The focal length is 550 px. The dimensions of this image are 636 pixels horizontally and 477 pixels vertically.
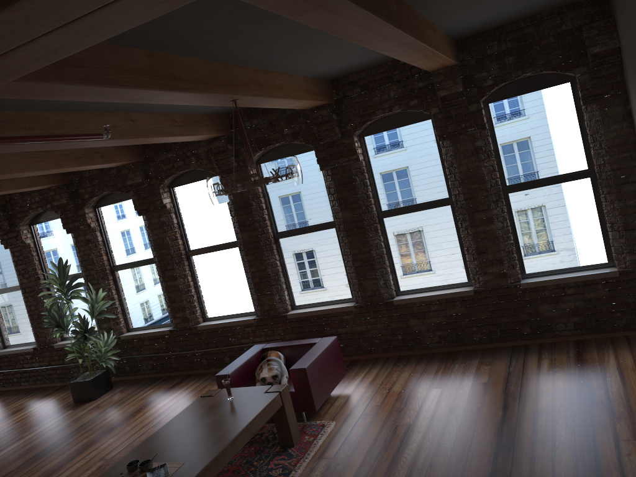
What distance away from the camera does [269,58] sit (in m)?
4.57

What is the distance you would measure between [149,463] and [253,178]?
224cm

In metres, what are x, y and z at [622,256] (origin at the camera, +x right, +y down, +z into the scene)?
(3.09, 0.45, 5.60)

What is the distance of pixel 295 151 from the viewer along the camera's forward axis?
22.8 ft

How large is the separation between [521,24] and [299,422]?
4.56 m

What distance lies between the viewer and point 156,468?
3998 mm

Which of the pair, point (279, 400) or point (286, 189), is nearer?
point (279, 400)

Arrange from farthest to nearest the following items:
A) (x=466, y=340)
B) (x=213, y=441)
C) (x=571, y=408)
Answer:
(x=466, y=340), (x=571, y=408), (x=213, y=441)

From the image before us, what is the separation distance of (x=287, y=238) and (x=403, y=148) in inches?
75.8

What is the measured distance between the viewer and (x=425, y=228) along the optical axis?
6479 millimetres

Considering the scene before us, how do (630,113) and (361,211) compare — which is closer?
(630,113)

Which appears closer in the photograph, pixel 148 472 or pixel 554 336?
pixel 148 472

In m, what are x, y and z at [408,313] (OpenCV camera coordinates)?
(1.08, 1.19, 6.56)

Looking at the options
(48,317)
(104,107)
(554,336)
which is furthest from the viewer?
(48,317)

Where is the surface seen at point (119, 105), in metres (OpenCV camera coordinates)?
(-1.79, -0.97, 4.97)

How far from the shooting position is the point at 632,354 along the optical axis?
5.21 m

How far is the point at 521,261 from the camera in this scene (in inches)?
240

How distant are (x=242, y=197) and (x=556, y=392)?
322cm

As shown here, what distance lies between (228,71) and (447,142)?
275 cm

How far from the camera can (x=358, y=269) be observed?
671 cm

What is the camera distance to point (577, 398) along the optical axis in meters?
4.65

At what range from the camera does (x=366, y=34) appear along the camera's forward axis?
11.2ft

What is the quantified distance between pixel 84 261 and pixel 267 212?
3253 millimetres
